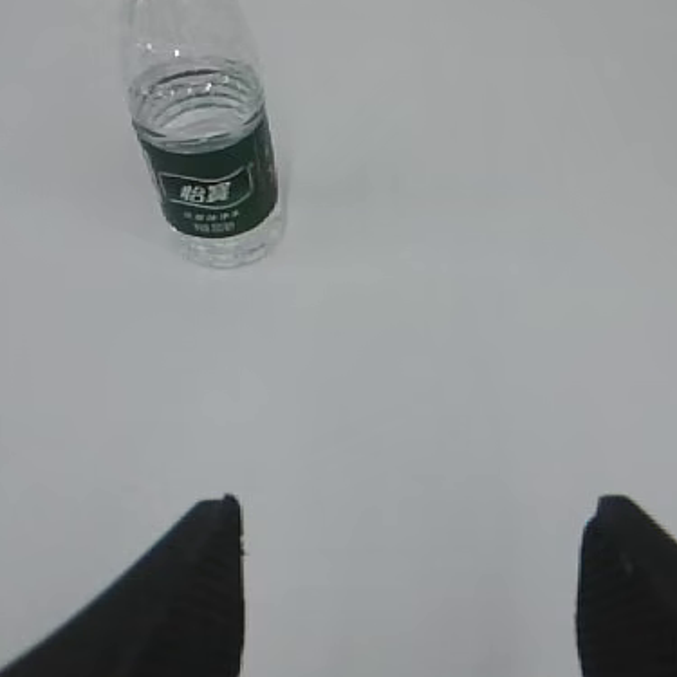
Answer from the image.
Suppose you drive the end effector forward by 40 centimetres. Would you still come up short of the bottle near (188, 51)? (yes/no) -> no
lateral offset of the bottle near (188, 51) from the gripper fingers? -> The horizontal offset in the image from the tool tip to the bottle near (188, 51) is 8.3 centimetres left.
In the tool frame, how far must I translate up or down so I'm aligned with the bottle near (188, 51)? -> The TCP, moving up or down in the gripper's frame to center on the bottle near (188, 51), needs to go 3.2 centimetres up.
